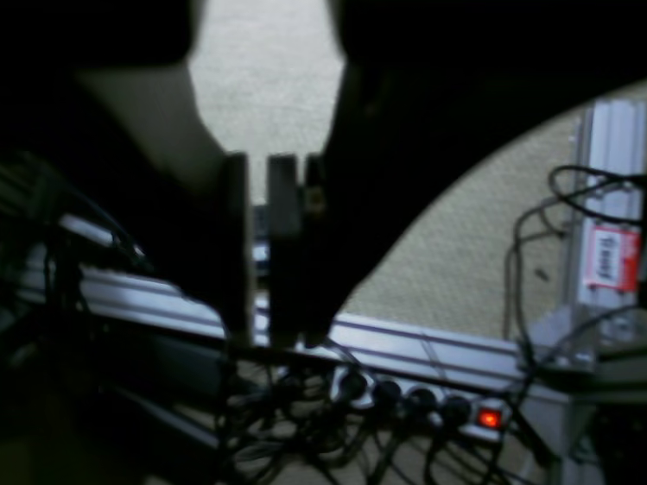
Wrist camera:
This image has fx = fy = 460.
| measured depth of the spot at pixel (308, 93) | 77cm. |
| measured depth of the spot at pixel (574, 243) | 64cm. |
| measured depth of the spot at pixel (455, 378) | 57cm. |
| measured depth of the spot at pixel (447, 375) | 57cm. |
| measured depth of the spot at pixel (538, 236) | 67cm. |
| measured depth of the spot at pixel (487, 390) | 57cm. |
